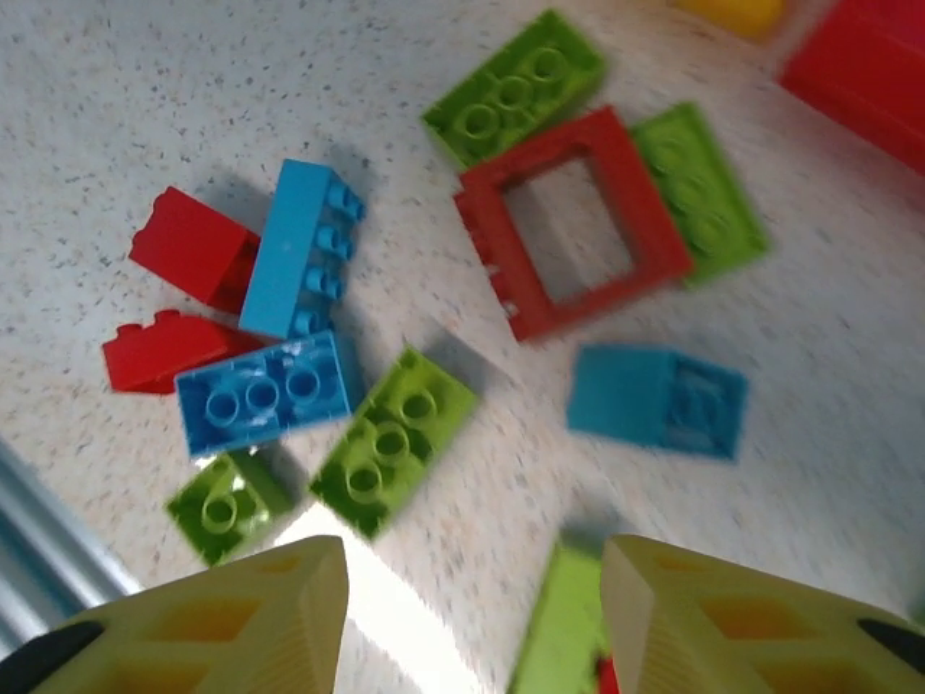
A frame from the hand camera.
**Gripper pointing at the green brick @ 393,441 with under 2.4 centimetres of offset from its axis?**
No.

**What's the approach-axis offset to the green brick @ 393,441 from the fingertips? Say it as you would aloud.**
Ten centimetres.

